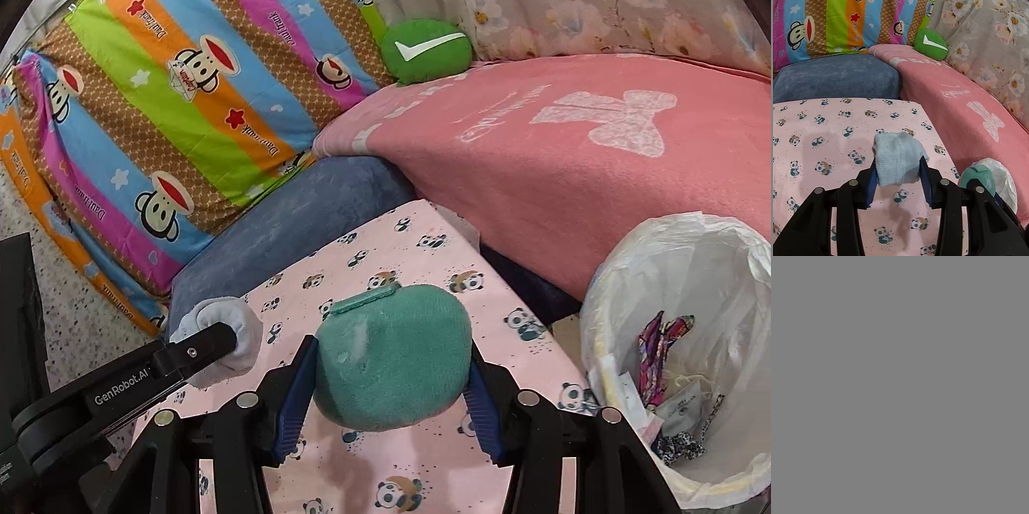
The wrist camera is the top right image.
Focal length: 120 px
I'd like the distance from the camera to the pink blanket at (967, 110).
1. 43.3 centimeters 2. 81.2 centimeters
1

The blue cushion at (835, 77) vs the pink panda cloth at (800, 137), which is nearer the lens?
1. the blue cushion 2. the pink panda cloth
2

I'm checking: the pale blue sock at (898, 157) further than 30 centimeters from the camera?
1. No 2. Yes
1

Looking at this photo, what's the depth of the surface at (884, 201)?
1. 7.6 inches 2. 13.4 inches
1

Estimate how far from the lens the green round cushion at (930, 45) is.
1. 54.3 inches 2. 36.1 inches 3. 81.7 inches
2

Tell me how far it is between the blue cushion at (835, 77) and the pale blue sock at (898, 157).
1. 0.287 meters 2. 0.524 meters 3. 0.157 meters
2

